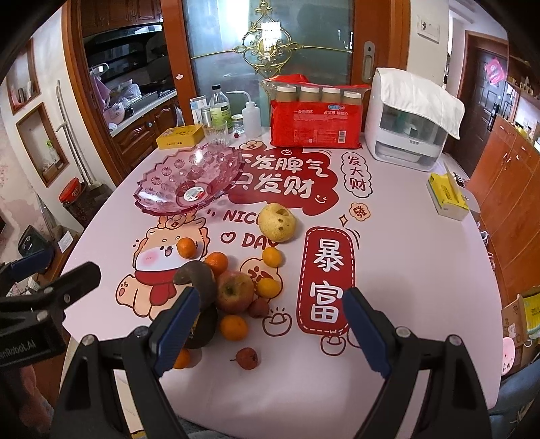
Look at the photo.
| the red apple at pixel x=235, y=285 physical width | 5 cm |
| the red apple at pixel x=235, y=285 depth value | 28 cm |
